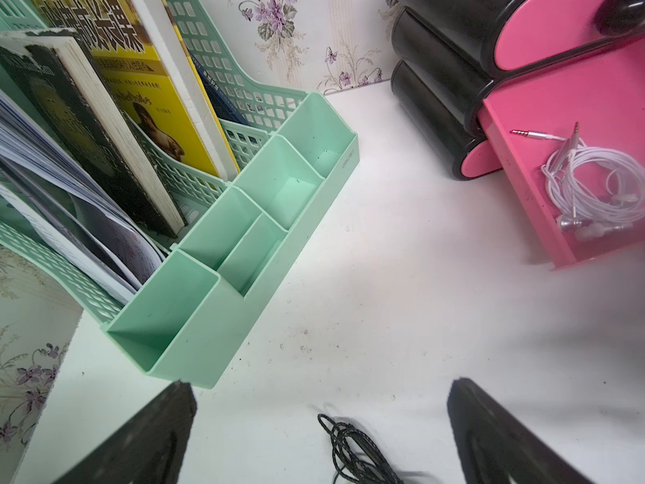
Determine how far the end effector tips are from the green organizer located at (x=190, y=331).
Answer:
6.3 in
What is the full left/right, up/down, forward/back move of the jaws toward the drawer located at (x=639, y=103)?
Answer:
Right: 11.9 in, up: 3.1 in and forward: 8.8 in
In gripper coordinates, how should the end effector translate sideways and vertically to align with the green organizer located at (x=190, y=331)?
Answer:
Left: 4.1 in and down: 2.8 in
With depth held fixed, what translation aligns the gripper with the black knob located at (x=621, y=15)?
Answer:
Right: 8.6 in and up: 5.3 in
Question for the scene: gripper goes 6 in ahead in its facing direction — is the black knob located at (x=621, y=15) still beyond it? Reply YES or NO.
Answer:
YES
